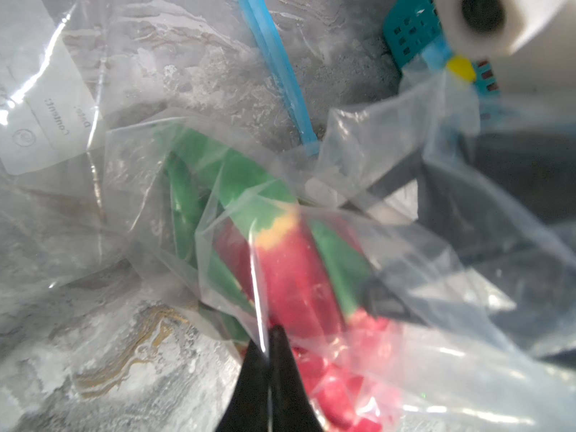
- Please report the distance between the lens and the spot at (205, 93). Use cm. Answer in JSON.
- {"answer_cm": 16.5}
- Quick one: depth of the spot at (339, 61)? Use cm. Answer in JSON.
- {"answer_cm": 22.9}
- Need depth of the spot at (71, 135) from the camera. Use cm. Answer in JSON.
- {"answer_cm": 12.8}
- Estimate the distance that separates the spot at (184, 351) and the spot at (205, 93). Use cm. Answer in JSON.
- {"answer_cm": 16.2}
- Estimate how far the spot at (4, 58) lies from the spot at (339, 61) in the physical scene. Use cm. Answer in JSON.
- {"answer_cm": 23.8}
